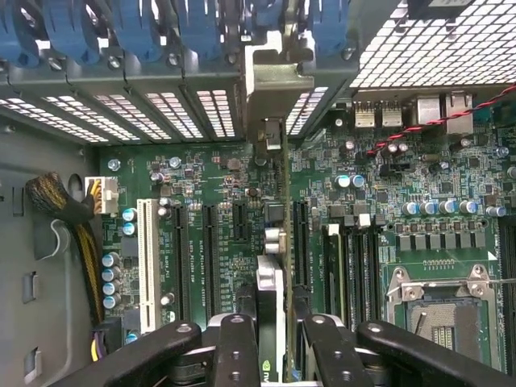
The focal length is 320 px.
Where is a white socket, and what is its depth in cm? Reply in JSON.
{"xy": [147, 267], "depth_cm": 20.4}
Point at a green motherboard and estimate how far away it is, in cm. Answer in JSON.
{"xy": [218, 178], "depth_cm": 21.8}
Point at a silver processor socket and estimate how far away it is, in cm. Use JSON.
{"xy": [439, 310], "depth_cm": 21.5}
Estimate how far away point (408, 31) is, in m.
0.126
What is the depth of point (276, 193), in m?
0.218
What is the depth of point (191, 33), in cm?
9.9
